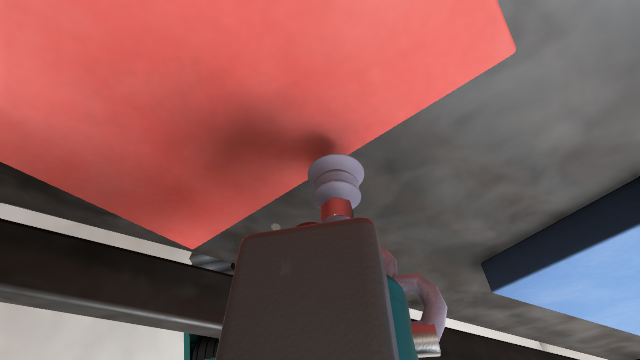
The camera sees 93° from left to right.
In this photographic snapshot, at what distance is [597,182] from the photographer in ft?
0.650

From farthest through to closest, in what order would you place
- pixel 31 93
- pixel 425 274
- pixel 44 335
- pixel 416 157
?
pixel 44 335 → pixel 425 274 → pixel 416 157 → pixel 31 93

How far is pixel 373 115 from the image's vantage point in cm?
13.6

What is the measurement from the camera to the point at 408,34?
0.364ft

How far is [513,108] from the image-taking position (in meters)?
0.159

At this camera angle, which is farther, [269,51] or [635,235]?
[635,235]

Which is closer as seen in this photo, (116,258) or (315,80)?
(315,80)

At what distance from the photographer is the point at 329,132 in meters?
0.143

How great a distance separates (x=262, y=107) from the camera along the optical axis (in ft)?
0.438

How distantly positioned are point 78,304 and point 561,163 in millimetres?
338

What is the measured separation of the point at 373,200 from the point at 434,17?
12.7 cm

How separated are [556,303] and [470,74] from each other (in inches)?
10.11

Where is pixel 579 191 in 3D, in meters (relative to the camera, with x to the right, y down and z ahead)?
(0.173, 0.008, 0.205)

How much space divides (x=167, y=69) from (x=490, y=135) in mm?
165

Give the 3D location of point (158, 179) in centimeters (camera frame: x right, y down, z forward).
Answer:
(-8.8, 0.0, 16.6)

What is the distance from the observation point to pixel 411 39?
0.368 ft

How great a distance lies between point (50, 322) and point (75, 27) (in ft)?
3.520

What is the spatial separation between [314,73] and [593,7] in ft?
0.382

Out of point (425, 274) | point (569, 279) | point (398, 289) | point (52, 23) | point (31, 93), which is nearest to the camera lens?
point (398, 289)

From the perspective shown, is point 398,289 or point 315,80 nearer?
point 398,289

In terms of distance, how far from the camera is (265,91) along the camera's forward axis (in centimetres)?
12.8

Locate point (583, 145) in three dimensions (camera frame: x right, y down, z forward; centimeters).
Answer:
(15.1, -2.0, 17.6)

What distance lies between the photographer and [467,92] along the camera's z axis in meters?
0.152
